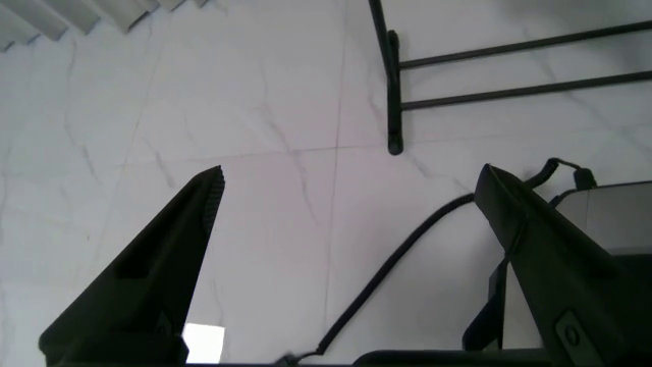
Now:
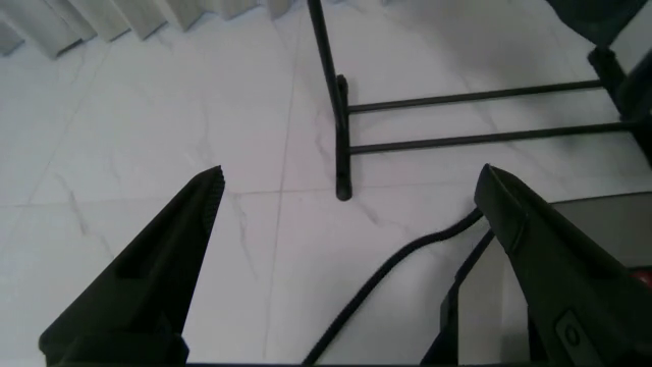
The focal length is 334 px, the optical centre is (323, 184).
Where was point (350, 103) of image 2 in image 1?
[402, 59]
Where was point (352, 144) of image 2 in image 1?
[404, 100]
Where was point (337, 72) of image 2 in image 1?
[388, 28]
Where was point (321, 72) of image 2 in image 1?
[372, 29]
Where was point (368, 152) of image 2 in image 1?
[419, 108]
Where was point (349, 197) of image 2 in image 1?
[401, 151]
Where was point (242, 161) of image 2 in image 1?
[300, 121]
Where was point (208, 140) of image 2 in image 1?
[268, 101]
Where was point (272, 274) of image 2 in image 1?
[331, 222]
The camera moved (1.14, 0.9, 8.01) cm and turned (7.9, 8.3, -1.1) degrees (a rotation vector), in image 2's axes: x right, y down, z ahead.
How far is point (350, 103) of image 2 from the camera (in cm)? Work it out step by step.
Match in image 1: (402, 59)
Lens distortion: small
Corrected for the turn = (402, 59) rotated by (-7.9, -8.3, 1.1) degrees = (352, 112)
Parallax in y = 112 - 103 = 9 px, too small to triangulate
Estimated depth ≈ 98.5 cm
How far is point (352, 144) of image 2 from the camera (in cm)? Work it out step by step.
Match in image 1: (404, 100)
Lens distortion: small
Corrected for the turn = (404, 100) rotated by (-7.9, -8.3, 1.1) degrees = (354, 150)
Parallax in y = 150 - 144 = 6 px, too small to triangulate
Estimated depth ≈ 91.3 cm
